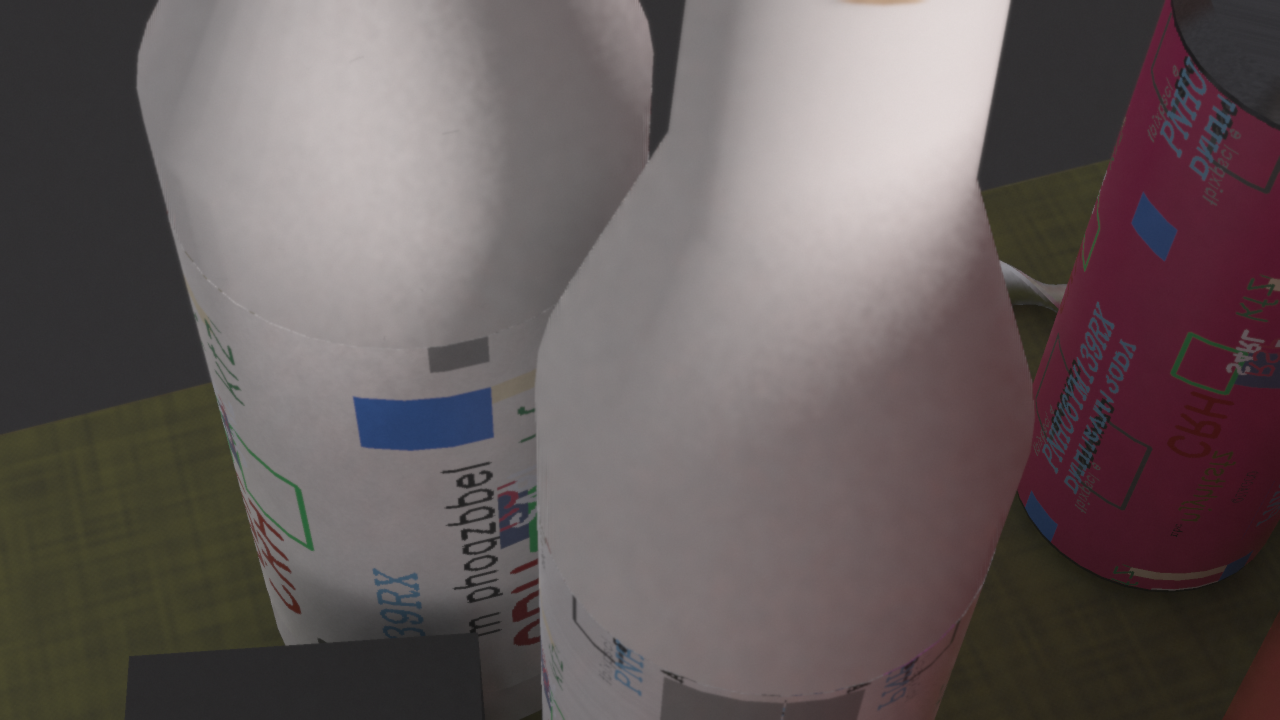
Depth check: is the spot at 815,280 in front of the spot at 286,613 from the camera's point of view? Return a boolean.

True

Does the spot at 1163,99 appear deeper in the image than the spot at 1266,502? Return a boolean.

False

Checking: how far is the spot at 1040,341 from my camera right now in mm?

406

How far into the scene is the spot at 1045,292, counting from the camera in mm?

401

